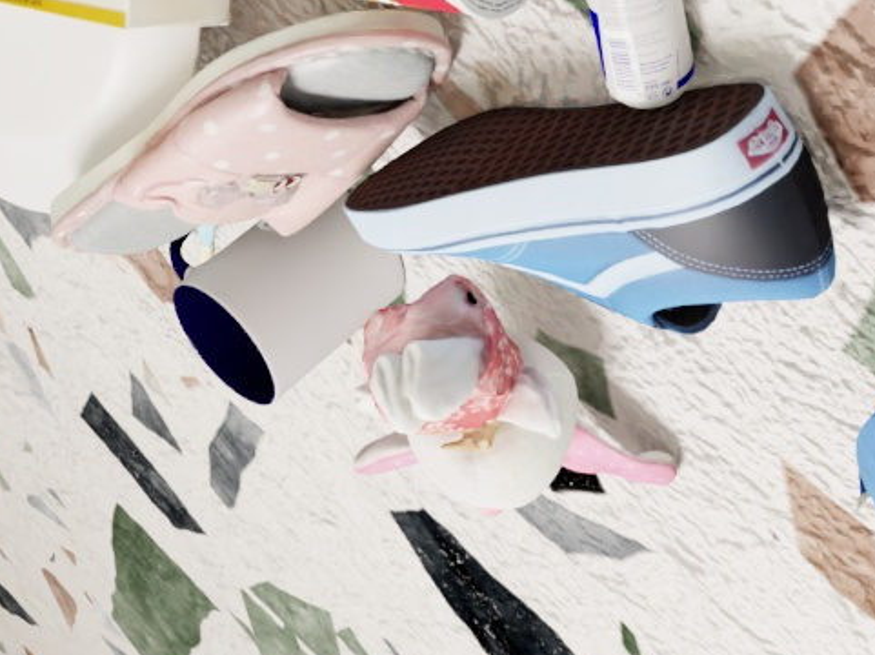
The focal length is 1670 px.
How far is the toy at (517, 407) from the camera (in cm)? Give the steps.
Opposite edges: (433, 284), (666, 484)
True span across the view: about 13.8 cm
Span in the image = sqrt((666 - 433)^2 + (484 - 284)^2) = 307 px
Depth = focal length * true span / span in the image = 1670 * 13.8 / 307 = 75.1 cm
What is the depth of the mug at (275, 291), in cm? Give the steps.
Opposite edges: (201, 358), (356, 230)
True span across the view: about 10.7 cm
Span in the image = sqrt((356 - 201)^2 + (358 - 230)^2) = 201 px
Depth = focal length * true span / span in the image = 1670 * 10.7 / 201 = 88.9 cm
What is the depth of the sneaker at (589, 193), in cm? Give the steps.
Opposite edges: (359, 233), (822, 184)
True span across the view: about 18.8 cm
Span in the image = sqrt((822 - 359)^2 + (233 - 184)^2) = 466 px
Depth = focal length * true span / span in the image = 1670 * 18.8 / 466 = 67.4 cm
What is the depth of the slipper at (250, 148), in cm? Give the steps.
Opposite edges: (119, 254), (400, 11)
True span across the view: about 17.4 cm
Span in the image = sqrt((400 - 119)^2 + (254 - 11)^2) = 371 px
Depth = focal length * true span / span in the image = 1670 * 17.4 / 371 = 78.3 cm
